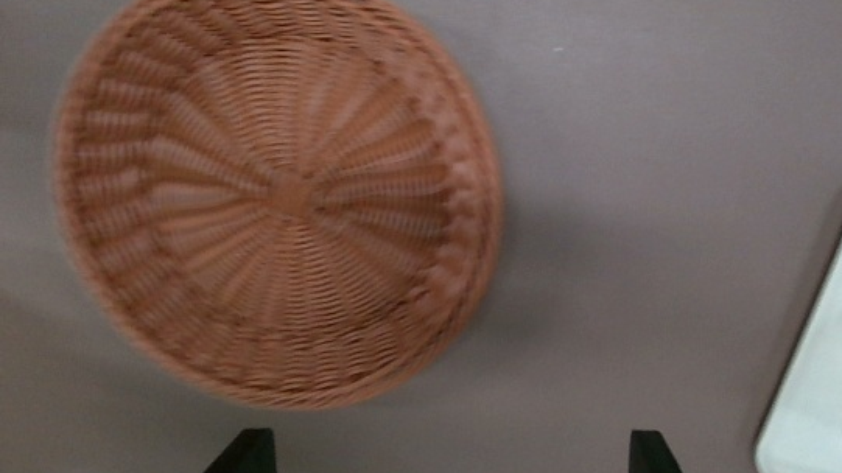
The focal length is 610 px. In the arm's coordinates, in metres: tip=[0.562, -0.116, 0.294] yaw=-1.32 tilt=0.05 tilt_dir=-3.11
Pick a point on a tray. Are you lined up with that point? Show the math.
Tray: at (833, 411)
Where the gripper would land: (484, 251)
Gap right in the picture ~ 0.275 m
Gap up in the picture ~ -0.146 m
Picture right, in the arm's axes = (cos(yaw), sin(yaw)) = (cos(-1.32), sin(-1.32)) = (0.248, -0.969)
Picture up, in the arm's axes = (-sin(yaw), cos(yaw)) = (0.969, 0.248)
Move = gap right * picture right + gap up * picture up = 0.275 * (0.248, -0.969) + (-0.146) * (0.969, 0.248) = (-0.073, -0.303) m
Target = tip + move = (0.562, -0.116) + (-0.073, -0.303) = (0.489, -0.419) m
Length of the move = sqrt((-0.073)**2 + (-0.303)**2) = 0.312 m
Lined up (within 0.02 m)? 0.312 >= 0.02, so no
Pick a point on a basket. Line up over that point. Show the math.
Basket: at (282, 184)
Where the gripper would land: (484, 251)
Gap right in the picture ~ -0.145 m
Gap up in the picture ~ 0.040 m
Picture right, in the arm's axes = (cos(yaw), sin(yaw)) = (cos(-1.32), sin(-1.32)) = (0.248, -0.969)
Picture up, in the arm's axes = (-sin(yaw), cos(yaw)) = (0.969, 0.248)
Move = gap right * picture right + gap up * picture up = -0.145 * (0.248, -0.969) + 0.040 * (0.969, 0.248) = (0.003, 0.150) m
Target = tip + move = (0.562, -0.116) + (0.003, 0.150) = (0.565, 0.034) m
Length of the move = sqrt(0.003**2 + 0.150**2) = 0.150 m
Lined up already (within 0.02 m)? 0.150 >= 0.02, so no
